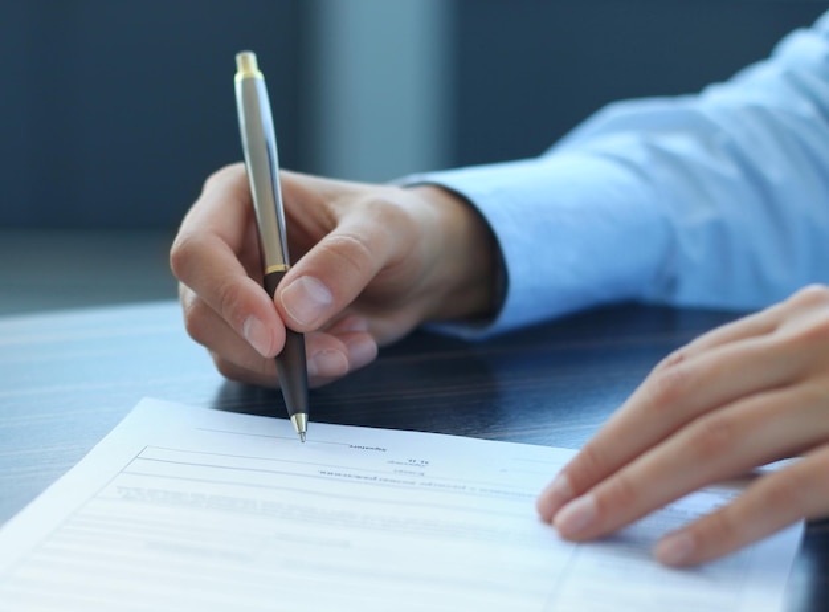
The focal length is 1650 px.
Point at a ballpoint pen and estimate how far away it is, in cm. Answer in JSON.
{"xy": [269, 224], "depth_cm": 54.3}
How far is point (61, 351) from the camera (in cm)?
58.9
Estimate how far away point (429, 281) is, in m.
0.60
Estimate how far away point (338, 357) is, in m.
0.53
